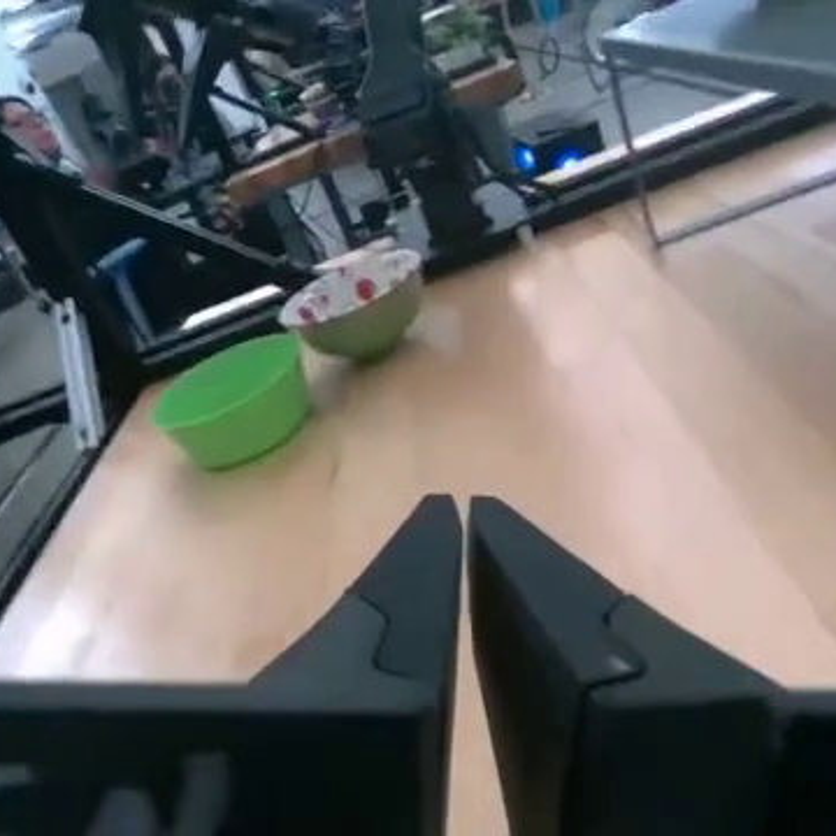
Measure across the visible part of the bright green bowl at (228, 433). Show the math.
Real size ≈ 10.2 cm
Edges: (172, 437), (303, 372)
Apparent size = √((303 - 172)² + (437 - 372)²) = 146 px
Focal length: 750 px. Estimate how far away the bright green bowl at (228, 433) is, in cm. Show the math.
Depth = focal length · real size / apparent size = 750 · 10.2 / 146 = 52.4 cm
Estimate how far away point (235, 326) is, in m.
0.750
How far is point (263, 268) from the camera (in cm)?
71.0
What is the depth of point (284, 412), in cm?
53.0
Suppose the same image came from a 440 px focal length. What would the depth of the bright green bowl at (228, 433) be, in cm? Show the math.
Depth = focal length · real size / apparent size = 440 · 10.2 / 146 = 30.7 cm
